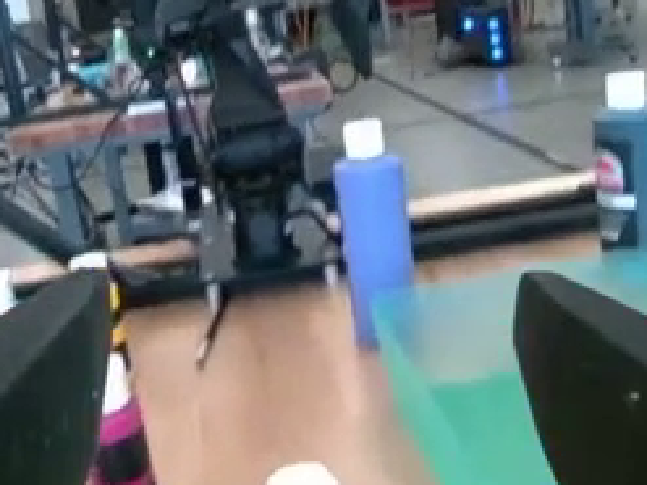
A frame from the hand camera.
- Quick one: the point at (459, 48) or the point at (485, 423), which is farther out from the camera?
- The farther one is the point at (459, 48).
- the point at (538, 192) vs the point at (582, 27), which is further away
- Probably the point at (582, 27).
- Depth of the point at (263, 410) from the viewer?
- That's 57.9 cm.
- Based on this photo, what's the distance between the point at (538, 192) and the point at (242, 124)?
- I'd say 32.5 cm.
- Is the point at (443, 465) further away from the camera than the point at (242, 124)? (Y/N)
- N
